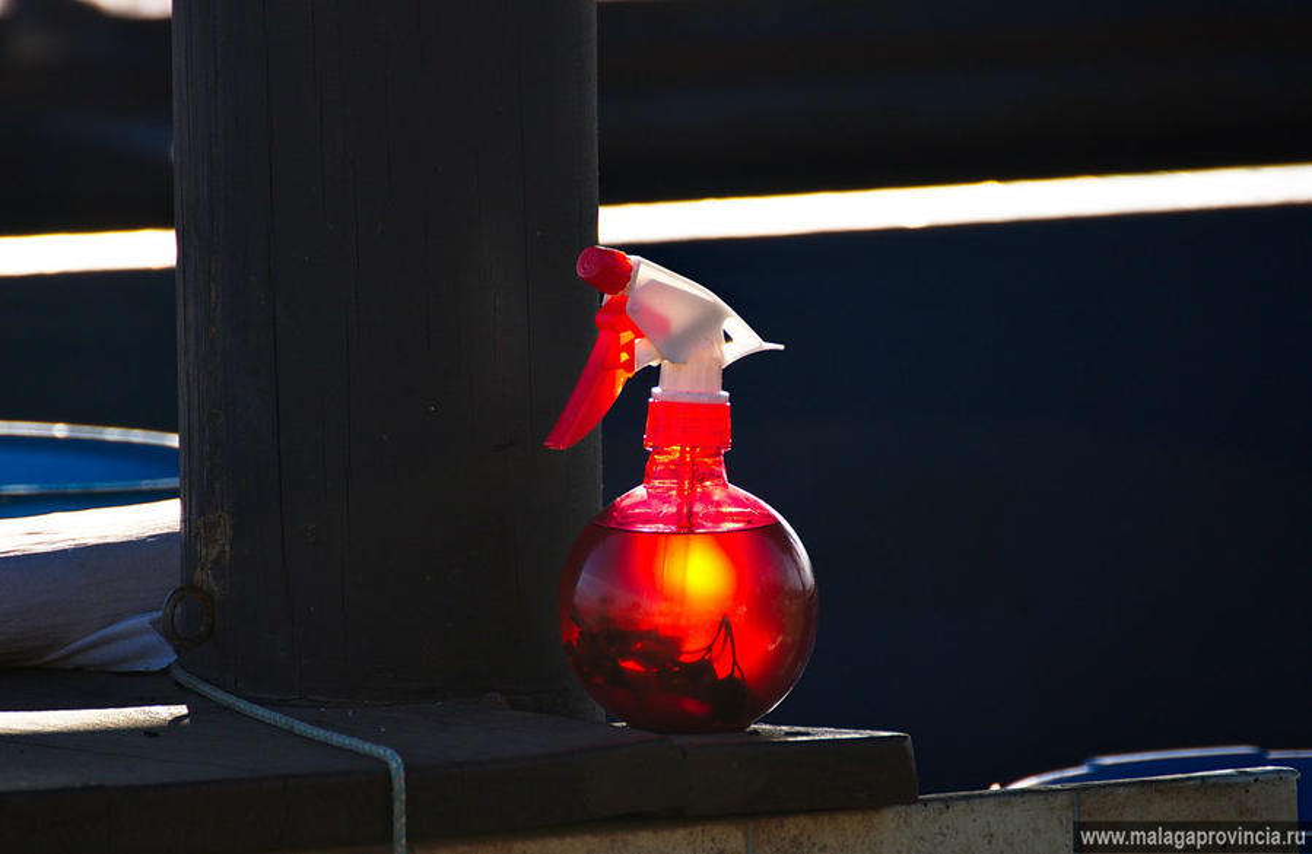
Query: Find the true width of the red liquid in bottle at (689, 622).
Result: 10.2 centimeters
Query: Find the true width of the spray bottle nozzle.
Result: 9.2 centimeters
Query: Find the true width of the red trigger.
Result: 1.8 centimeters
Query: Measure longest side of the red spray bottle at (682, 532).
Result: 19.1 centimeters
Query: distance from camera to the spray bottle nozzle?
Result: 103.3 centimeters
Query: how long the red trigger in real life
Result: 6.7 centimeters
